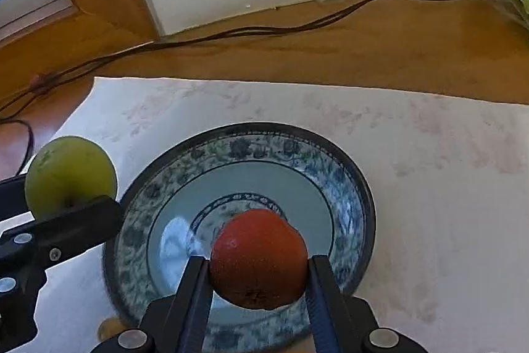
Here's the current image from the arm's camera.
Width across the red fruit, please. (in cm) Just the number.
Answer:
2.9
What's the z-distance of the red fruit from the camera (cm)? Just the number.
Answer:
10.9
